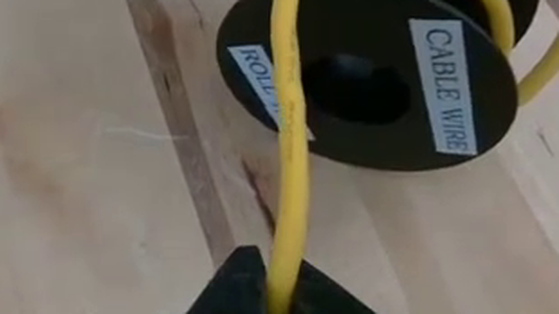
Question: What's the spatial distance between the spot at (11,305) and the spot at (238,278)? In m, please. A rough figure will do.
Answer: Just about 0.08 metres.

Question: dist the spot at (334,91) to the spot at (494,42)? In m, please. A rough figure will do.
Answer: It's about 0.04 metres.

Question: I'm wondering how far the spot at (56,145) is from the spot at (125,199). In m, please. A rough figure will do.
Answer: Approximately 0.03 metres.

